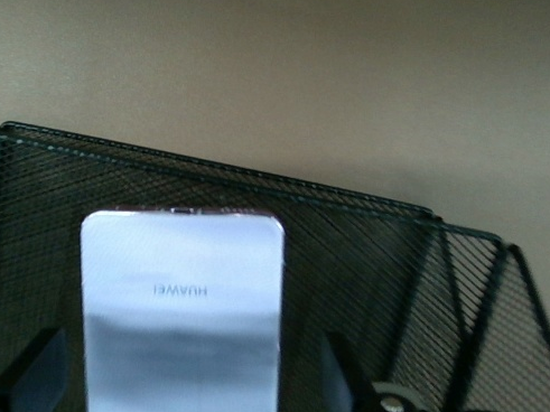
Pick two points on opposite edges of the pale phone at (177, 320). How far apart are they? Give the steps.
Real size ≈ 7.3 cm
Edge pixels: (83, 318), (280, 324)
Size in pixels = √((280 − 83)² + (324 − 318)²) = 197 px
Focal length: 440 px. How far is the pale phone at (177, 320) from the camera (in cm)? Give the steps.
Distance = focal length × real size ÷ size in pixels = 440 × 7.3 ÷ 197 = 16.3 cm
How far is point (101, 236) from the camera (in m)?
0.16
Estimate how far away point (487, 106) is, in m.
0.24
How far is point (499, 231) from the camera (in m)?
0.25
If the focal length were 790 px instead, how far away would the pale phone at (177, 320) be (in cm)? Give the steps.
Distance = focal length × real size ÷ size in pixels = 790 × 7.3 ÷ 197 = 29.3 cm
